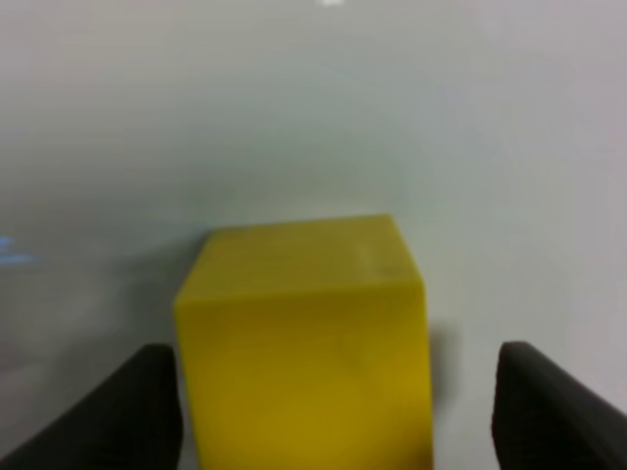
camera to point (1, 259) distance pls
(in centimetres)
Approx. 12.7 cm
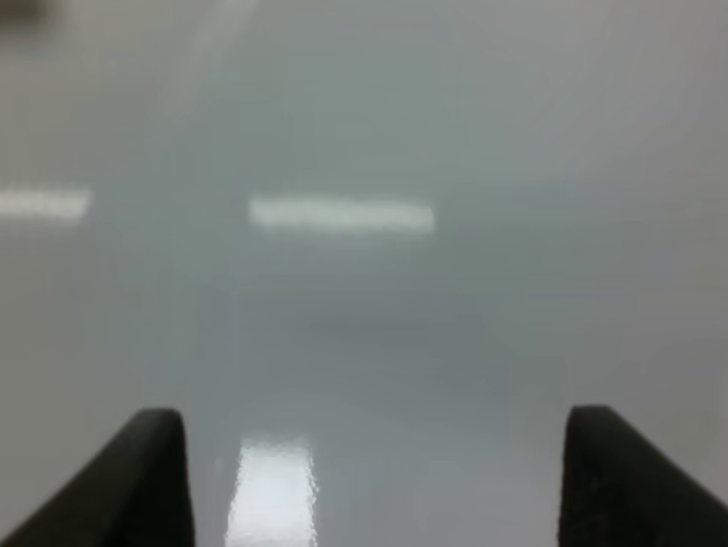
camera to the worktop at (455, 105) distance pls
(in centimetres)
Approx. 35.7 cm
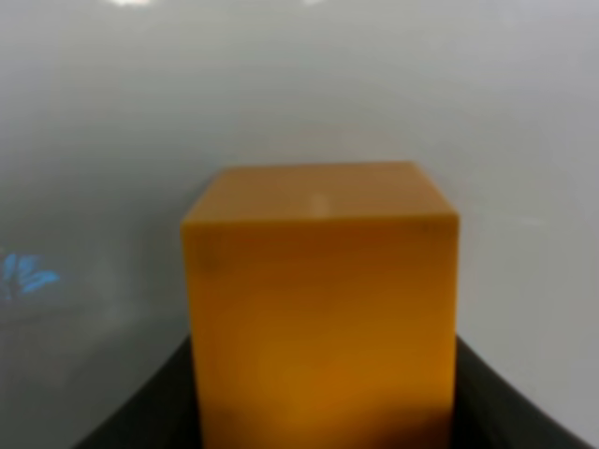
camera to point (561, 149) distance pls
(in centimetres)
Approx. 15.5 cm
